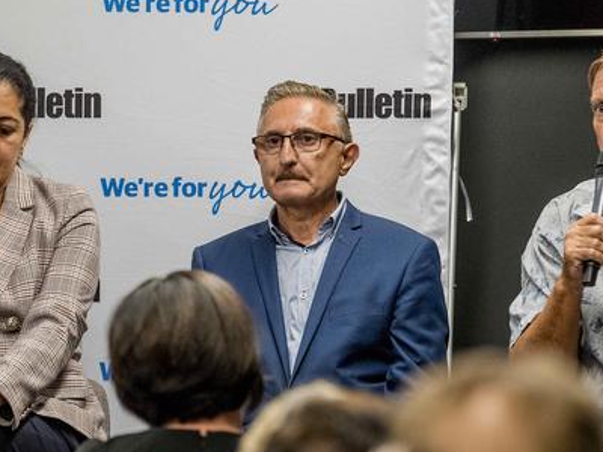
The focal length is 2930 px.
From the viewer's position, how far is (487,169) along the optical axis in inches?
365

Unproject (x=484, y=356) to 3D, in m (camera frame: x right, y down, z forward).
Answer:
(0.20, 0.14, 3.19)

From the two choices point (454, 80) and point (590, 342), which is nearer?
point (590, 342)

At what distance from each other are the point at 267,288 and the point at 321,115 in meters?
0.54

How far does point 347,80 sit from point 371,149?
0.74 ft

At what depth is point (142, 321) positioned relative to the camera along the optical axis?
4.79 m

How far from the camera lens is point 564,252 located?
719cm

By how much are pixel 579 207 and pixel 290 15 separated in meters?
1.60

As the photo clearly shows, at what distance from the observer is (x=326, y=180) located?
26.6ft

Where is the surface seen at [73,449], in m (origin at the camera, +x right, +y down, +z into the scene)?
(-0.61, 0.59, 7.78)

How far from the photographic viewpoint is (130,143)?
9.08 metres

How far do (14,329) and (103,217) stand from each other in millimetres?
1256

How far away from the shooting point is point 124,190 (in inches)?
358

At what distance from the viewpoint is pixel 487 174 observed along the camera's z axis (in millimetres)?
9283

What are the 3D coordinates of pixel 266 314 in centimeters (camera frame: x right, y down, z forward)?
(-10, 24, 791)

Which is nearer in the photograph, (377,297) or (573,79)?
(377,297)

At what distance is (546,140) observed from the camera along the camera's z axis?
9.21 m

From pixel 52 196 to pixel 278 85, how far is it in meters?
0.72

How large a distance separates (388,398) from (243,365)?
8.86 ft

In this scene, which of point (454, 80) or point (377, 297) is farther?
point (454, 80)

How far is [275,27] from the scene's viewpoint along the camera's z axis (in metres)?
8.99
